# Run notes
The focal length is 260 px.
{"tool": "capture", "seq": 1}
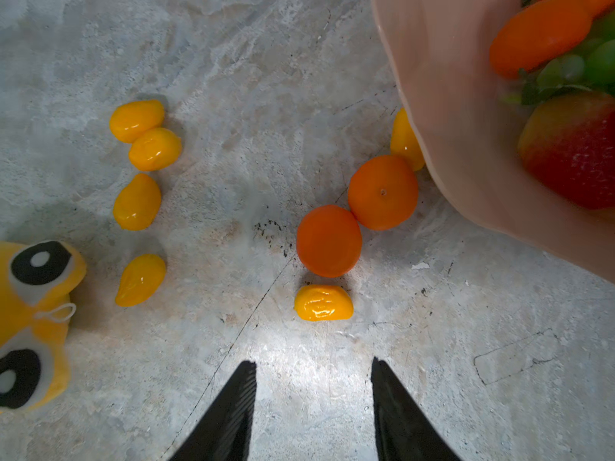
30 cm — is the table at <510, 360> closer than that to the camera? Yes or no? yes
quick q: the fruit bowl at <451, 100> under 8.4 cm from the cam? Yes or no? no
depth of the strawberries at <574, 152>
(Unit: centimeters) 12.4
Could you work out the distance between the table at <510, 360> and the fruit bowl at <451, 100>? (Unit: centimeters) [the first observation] 16.2
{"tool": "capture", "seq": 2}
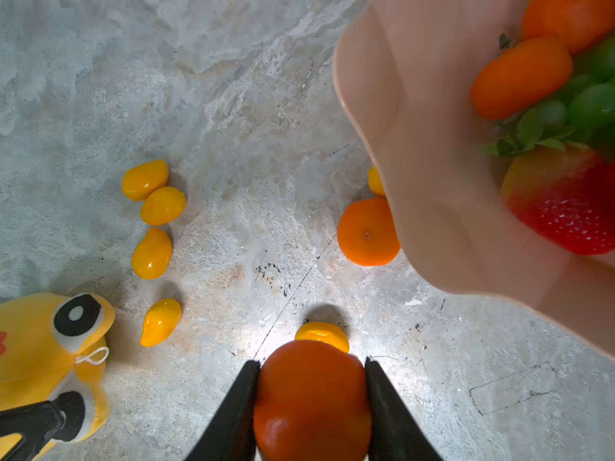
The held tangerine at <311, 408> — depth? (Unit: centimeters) 7.5
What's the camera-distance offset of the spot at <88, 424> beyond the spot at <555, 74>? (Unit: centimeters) 6.1
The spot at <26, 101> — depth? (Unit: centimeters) 24.6
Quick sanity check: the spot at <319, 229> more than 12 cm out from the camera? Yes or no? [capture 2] yes
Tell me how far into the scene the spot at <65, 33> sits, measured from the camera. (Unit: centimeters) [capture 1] 20.9
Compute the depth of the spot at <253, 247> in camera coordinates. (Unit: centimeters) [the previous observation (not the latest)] 19.3
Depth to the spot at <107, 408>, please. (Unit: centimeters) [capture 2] 19.8
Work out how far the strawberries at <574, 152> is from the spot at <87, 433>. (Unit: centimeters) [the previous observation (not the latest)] 37.1
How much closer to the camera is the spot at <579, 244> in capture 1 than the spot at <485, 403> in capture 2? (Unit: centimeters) 5.6
